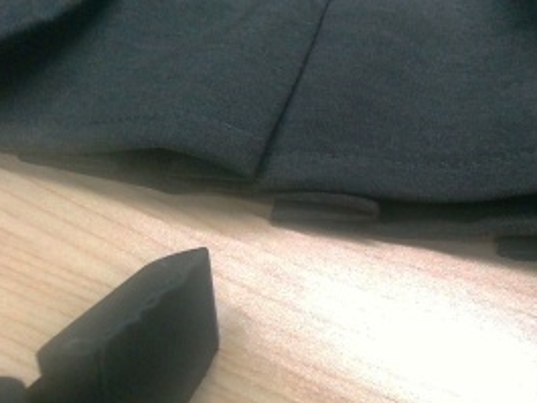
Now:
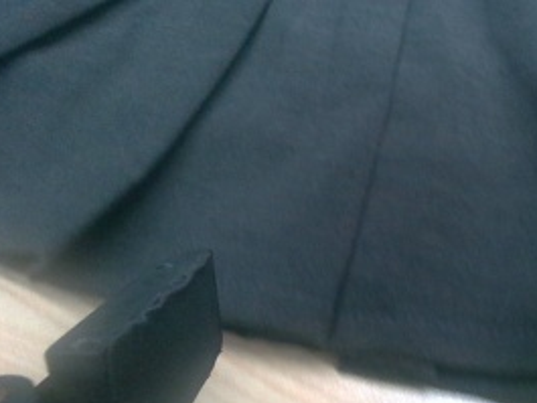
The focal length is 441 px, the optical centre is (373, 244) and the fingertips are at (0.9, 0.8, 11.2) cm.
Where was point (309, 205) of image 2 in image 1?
[245, 50]
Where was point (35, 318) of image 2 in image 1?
out of view
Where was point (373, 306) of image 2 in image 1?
[311, 145]
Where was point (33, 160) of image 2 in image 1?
out of view
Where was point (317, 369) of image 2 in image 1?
[247, 221]
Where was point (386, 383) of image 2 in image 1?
[325, 234]
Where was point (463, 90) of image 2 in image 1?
out of view
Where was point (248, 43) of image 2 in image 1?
out of view
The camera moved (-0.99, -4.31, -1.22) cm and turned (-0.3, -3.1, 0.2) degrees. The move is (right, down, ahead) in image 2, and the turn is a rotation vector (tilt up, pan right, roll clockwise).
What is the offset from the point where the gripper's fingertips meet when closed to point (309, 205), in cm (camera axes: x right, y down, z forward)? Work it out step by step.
Match in image 1: (245, 50)
Lens distortion: small
Without the rotation = (245, 50) rotated by (0.3, 3.1, -0.2) degrees = (270, 50)
Parallax in y = 50 − 205 = -155 px
Pixels from centre = 50 − 244 = -194 px
Depth = (focal length × move down − pixels from centre × move ahead) / parallax = (441 × (-4.31) − (-194) × (-1.22)) / (-155) = (-1900.71 − 236.68) / (-155) = -2137.39 / (-155) = 13.8 cm
Right of the camera = (x − centre x) × depth / focal length = (309 − 373) × 13.8 / 441 = -2.0 cm
Down from the camera = (y − centre y) × depth / focal length = (205 − 244) × 13.8 / 441 = -1.2 cm
Offset = (right, down, depth) − fingertips = (-2.0, -1.2, 13.8) − (0.9, 0.8, 11.2) = (-2.9, -2.0, 2.6) cm
Would the fingertips close on that exact spot? no
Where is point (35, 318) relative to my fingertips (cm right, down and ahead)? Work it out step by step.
Match in image 1: out of view, so can't triangulate
Estimated depth ≈ 14.1 cm
Right of the camera = (x − centre x) × depth / focal length = (35 − 373) × 14.1 / 441 = -10.8 cm
Down from the camera = (y − centre y) × depth / focal length = (318 − 244) × 14.1 / 441 = 2.4 cm
Offset = (right, down, depth) − fingertips = (-10.8, 2.4, 14.1) − (0.9, 0.8, 11.2) = (-11.7, 1.6, 2.9) cm
Would the fingertips close on that exact spot? no
